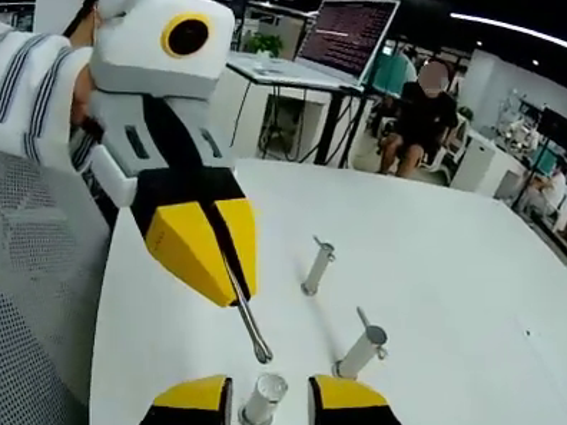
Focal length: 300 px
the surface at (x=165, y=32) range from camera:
0.13 meters
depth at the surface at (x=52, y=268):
0.23 meters
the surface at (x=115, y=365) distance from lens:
0.20 meters
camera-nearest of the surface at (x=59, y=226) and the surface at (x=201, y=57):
the surface at (x=201, y=57)
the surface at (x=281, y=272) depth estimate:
0.34 meters
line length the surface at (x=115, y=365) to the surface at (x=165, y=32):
0.24 meters
